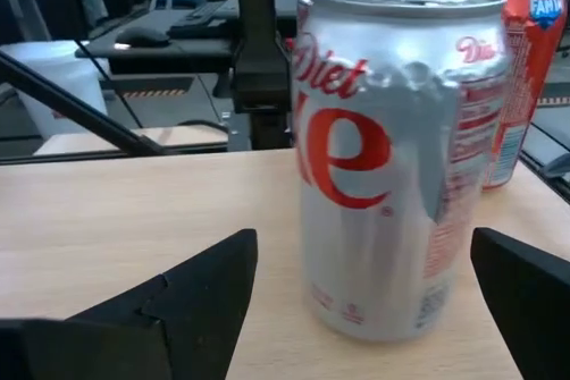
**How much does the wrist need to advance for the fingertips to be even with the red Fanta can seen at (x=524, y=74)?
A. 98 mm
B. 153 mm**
A.

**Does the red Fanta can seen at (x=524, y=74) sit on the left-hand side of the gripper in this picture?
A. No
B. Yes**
A.

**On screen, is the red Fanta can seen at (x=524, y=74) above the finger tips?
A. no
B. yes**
B.

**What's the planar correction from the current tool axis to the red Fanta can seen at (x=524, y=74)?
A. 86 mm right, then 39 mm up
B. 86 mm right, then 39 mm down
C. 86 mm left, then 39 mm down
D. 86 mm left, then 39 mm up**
A.

